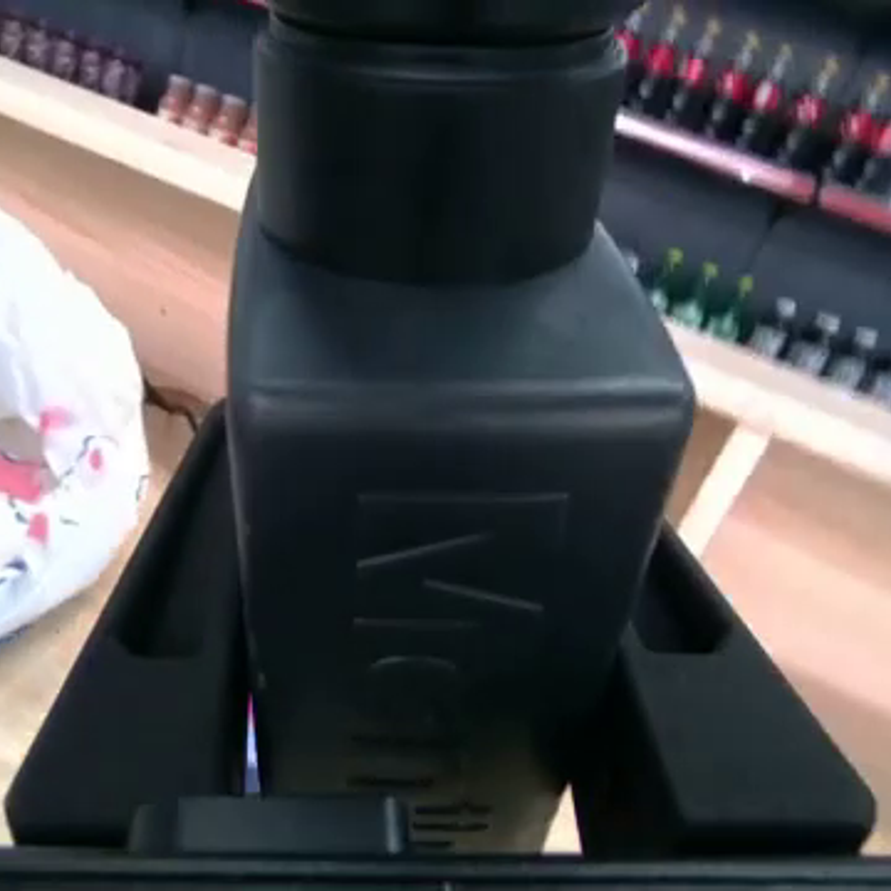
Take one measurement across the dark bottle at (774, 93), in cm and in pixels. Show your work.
True span ≈ 22.9 cm
Edges: (751, 152), (791, 51)
Span in pixels = sqrt((791 - 751)^2 + (152 - 51)^2) = 109 px
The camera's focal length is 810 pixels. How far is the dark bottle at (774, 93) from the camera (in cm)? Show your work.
Depth = focal length * true span / span in pixels = 810 * 22.9 / 109 = 170.2 cm
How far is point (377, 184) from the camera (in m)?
0.064
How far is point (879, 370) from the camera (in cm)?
171.6
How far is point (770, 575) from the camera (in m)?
0.512
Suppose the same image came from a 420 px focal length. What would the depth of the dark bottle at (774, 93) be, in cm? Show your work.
Depth = focal length * true span / span in pixels = 420 * 22.9 / 109 = 88.2 cm
